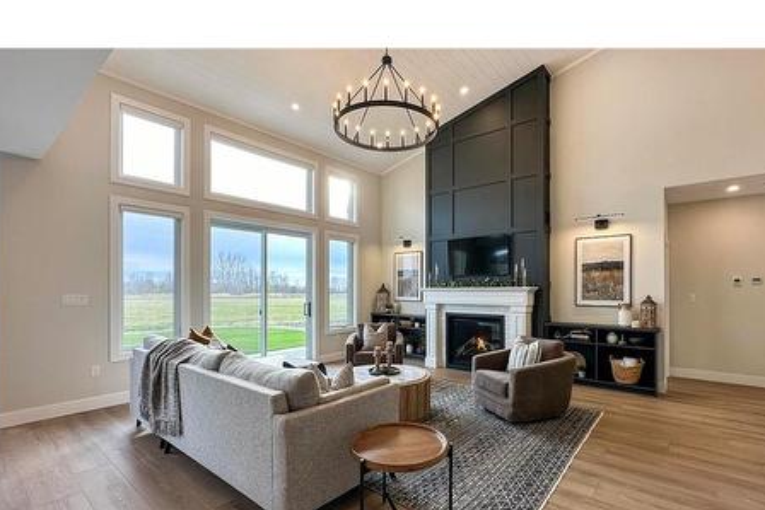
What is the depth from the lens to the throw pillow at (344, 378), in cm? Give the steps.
Opposite edges: (346, 363), (346, 388)
Actual size across the view ≈ 16.3 cm
Apparent size = 388 − 363 = 25 px
Focal length ≈ 360 px
Depth = focal length × actual size / apparent size = 360 × 16.3 / 25 = 234.7 cm
